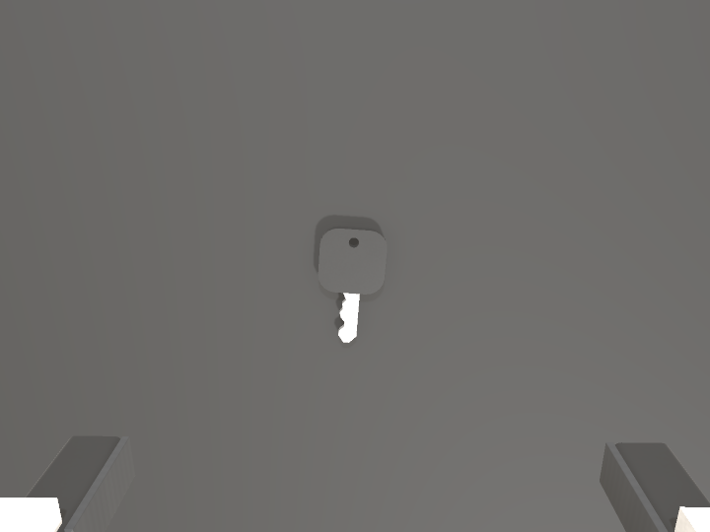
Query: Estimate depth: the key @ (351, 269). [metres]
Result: The key @ (351, 269) sits about 0.24 m away.
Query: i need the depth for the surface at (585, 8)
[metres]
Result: About 0.22 m from the camera.
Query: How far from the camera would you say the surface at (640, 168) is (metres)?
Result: Around 0.23 m.
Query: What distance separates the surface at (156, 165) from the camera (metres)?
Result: It's roughly 0.23 m from the lens.
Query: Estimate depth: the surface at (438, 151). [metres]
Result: 0.23 m or so.
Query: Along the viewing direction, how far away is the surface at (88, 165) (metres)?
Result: About 0.23 m from the camera.
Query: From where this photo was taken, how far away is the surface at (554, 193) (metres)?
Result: That's 0.23 m.
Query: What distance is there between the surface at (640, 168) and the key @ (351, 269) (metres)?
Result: Roughly 0.12 m in a straight line.
